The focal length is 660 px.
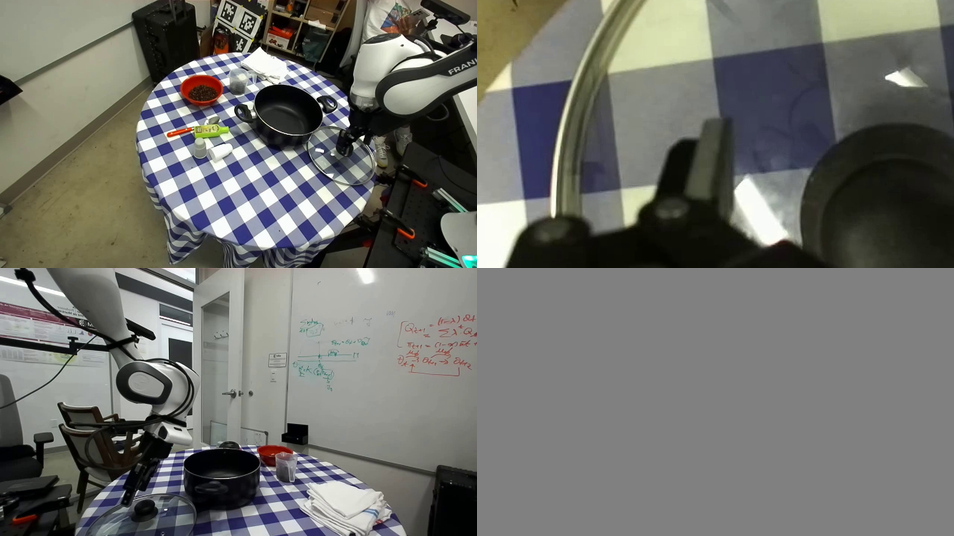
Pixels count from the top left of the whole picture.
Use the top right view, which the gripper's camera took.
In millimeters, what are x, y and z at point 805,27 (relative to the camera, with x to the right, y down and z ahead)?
(32, -38, 227)

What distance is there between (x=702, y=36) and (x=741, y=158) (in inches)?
1.82

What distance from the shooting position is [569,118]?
0.248 m

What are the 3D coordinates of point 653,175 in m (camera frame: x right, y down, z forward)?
(-0.022, 0.015, 0.247)

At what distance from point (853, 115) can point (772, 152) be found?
0.103 ft

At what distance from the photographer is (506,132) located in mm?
262

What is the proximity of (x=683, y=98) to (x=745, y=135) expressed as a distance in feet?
0.086

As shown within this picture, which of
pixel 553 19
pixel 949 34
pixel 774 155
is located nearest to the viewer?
pixel 949 34

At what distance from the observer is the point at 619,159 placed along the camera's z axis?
0.822 ft

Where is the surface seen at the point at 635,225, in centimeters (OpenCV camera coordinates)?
(-1.4, 1.6, 12.2)

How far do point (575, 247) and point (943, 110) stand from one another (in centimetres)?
14.9

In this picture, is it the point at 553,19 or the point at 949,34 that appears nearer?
the point at 949,34

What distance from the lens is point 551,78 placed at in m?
0.256

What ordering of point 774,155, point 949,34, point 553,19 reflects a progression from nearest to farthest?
point 949,34
point 774,155
point 553,19

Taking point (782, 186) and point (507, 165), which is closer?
point (782, 186)

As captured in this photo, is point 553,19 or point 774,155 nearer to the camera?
point 774,155

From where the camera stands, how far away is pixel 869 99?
223 mm

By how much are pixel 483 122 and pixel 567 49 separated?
4.4cm

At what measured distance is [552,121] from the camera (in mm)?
257

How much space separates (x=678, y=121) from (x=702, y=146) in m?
0.099

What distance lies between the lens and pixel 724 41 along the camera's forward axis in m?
0.236

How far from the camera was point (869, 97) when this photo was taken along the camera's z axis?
0.223 m

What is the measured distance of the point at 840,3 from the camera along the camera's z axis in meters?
0.223
